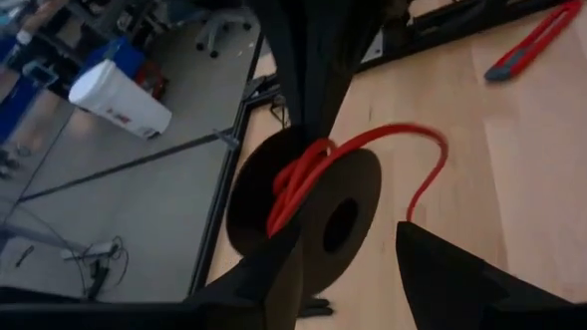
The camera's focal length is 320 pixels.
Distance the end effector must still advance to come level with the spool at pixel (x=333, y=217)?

2.4 cm in the pointing direction.

